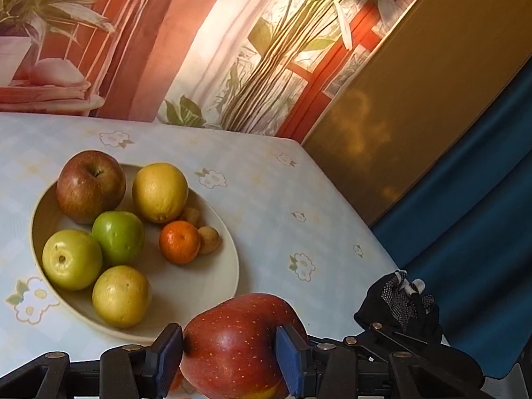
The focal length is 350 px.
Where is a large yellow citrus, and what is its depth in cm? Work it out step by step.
Position in the image: (160, 184)
Edges: (159, 162), (159, 223)
Apparent span = 223 − 162 = 61 px
True span ≈ 5.8 cm
Depth = focal length × true span / apparent span = 350 × 5.8 / 61 = 33.3 cm
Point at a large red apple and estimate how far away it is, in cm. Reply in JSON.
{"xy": [230, 364], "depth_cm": 14.1}
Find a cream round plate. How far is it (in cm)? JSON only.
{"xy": [188, 290], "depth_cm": 31.8}
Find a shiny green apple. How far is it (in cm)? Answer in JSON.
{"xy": [71, 254], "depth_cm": 23.8}
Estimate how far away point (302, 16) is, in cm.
52.0
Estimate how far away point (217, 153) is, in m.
0.505
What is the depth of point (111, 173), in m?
0.285
